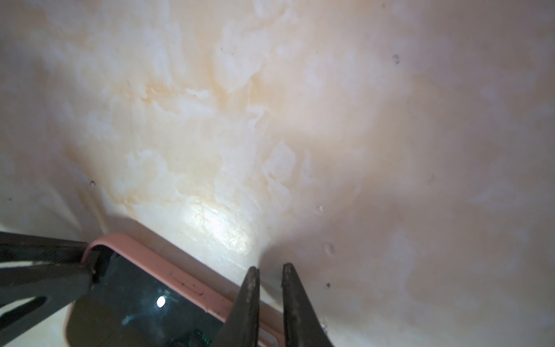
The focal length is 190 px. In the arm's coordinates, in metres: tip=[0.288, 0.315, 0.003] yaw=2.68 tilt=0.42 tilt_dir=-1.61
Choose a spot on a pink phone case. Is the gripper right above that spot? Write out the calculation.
Pink phone case: pixel (162, 270)
Going straight down, the gripper lands at: (267, 275)
Error right in the picture ≈ -0.053 m
Error up in the picture ≈ -0.001 m
Picture right, in the arm's axes = (cos(yaw), sin(yaw)) = (cos(2.68), sin(2.68)) = (-0.895, 0.445)
Picture up, in the arm's axes = (-sin(yaw), cos(yaw)) = (-0.445, -0.895)
Move = error right · picture right + error up · picture up = -0.053 · (-0.895, 0.445) + (-0.001) · (-0.445, -0.895) = (0.048, -0.023) m
Target = tip + move = (0.288, 0.315) + (0.048, -0.023) = (0.336, 0.292) m
Distance to move = √(0.048² + (-0.023)²) = 0.053 m
Lined up (within 0.02 m)? 0.053 ≥ 0.02, so no
